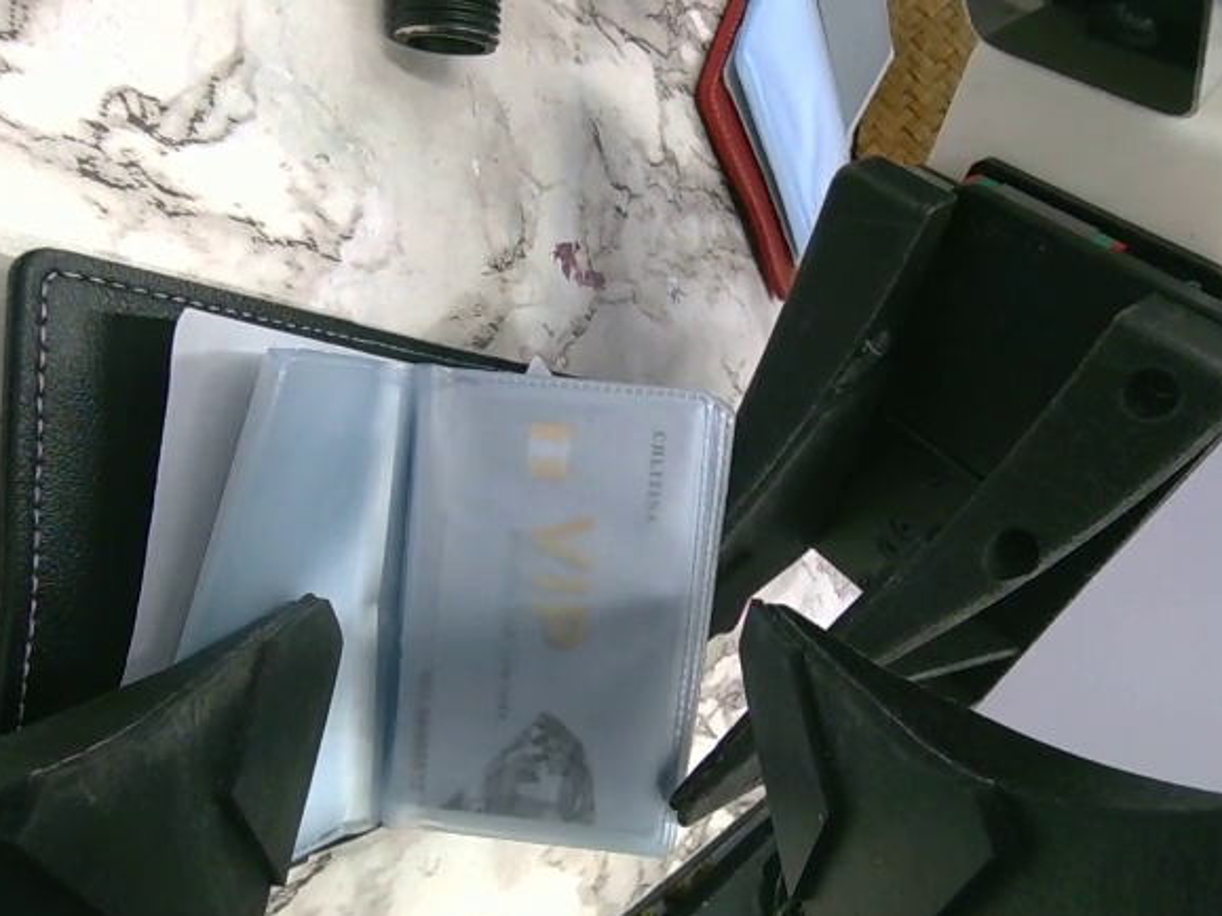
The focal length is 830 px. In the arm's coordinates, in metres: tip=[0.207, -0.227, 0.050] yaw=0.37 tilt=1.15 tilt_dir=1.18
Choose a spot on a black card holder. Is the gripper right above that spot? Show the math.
Black card holder: at (89, 321)
Spot straight below the gripper: (443, 604)
Error right in the image ≈ -0.058 m
Error up in the image ≈ 0.050 m
Image right, in the arm's axes = (cos(yaw), sin(yaw)) = (cos(0.37), sin(0.37)) = (0.932, 0.362)
Image up, in the arm's axes = (-sin(yaw), cos(yaw)) = (-0.362, 0.932)
Move = error right × image right + error up × image up = -0.058 × (0.932, 0.362) + 0.050 × (-0.362, 0.932) = (-0.072, 0.026) m
Goal = tip + move = (0.207, -0.227) + (-0.072, 0.026) = (0.135, -0.201) m
Length of the move = √((-0.072)² + 0.026²) = 0.077 m
Lined up (within 0.02 m)? 0.077 ≥ 0.02, so no
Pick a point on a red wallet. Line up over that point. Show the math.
Red wallet: at (718, 110)
Spot straight below the gripper: (443, 604)
Error right in the image ≈ 0.144 m
Error up in the image ≈ 0.131 m
Image right, in the arm's axes = (cos(yaw), sin(yaw)) = (cos(0.37), sin(0.37)) = (0.932, 0.362)
Image up, in the arm's axes = (-sin(yaw), cos(yaw)) = (-0.362, 0.932)
Move = error right × image right + error up × image up = 0.144 × (0.932, 0.362) + 0.131 × (-0.362, 0.932) = (0.087, 0.174) m
Goal = tip + move = (0.207, -0.227) + (0.087, 0.174) = (0.294, -0.053) m
Length of the move = √(0.087² + 0.174²) = 0.195 m
Lined up to begin with (within 0.02 m)? 0.195 ≥ 0.02, so no
